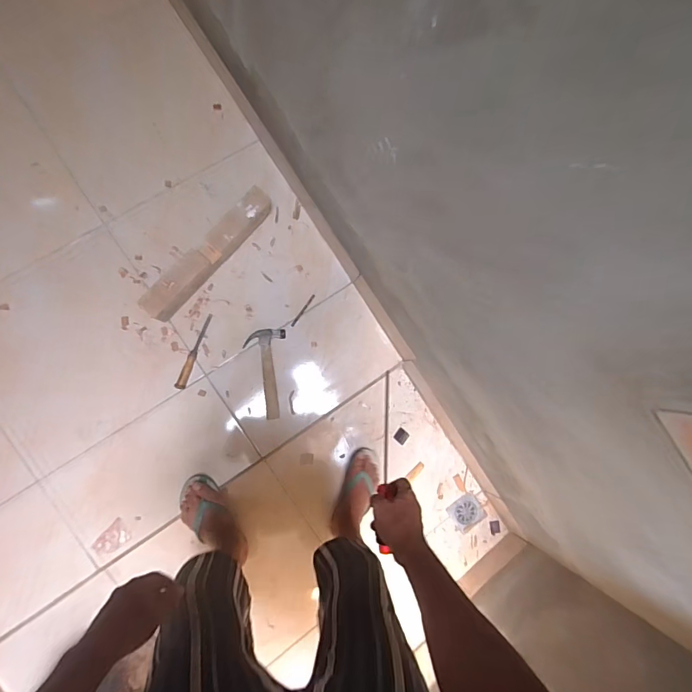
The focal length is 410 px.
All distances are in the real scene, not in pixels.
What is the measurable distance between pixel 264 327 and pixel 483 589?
97.7 centimetres

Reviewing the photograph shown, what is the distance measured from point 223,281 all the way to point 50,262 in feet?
1.481

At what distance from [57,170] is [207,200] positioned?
0.387 m

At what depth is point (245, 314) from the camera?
1.164m

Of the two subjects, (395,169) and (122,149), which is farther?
(122,149)

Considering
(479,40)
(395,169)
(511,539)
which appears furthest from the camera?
(511,539)

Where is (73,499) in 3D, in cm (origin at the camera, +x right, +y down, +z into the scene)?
(-71.6, 40.3, 108.9)

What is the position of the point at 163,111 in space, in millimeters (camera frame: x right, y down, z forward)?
(-518, -664, 1176)

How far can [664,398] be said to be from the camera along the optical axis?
47.0 centimetres

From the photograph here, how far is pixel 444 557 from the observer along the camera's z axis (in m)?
1.275

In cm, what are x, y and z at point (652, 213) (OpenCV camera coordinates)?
(27.3, -11.8, 36.9)

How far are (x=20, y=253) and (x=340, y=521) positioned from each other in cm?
112.2

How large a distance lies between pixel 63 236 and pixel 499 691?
130.7 centimetres

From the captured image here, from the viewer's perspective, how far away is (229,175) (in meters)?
1.196

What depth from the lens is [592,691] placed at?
815 mm

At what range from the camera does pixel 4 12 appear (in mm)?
1113

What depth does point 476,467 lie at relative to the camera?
1.267m

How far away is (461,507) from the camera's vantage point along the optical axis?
1305 mm

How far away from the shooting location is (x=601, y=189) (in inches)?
15.44

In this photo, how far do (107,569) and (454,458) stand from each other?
40.19 inches

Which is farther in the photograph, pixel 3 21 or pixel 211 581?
pixel 3 21

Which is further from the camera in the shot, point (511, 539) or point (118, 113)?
point (511, 539)

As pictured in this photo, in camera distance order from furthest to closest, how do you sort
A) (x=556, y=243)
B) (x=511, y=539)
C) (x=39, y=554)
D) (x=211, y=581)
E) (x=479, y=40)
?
(x=511, y=539), (x=39, y=554), (x=211, y=581), (x=556, y=243), (x=479, y=40)
